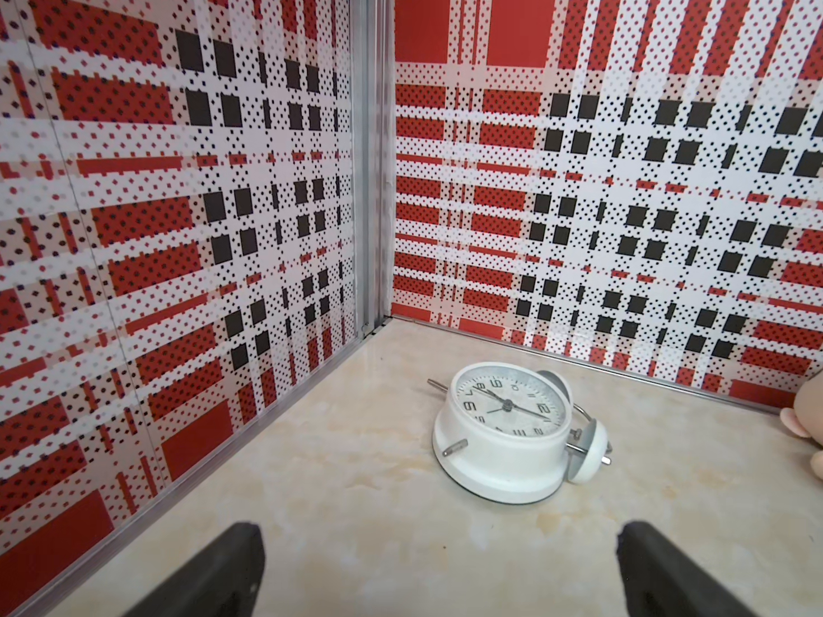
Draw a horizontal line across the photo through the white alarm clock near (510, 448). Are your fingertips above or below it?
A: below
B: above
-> A
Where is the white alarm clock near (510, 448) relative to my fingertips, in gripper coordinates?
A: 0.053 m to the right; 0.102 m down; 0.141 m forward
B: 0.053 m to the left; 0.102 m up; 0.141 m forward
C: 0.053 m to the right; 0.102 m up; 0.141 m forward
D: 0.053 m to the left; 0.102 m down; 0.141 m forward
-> A
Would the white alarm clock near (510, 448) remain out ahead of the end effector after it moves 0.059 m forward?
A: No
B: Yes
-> B
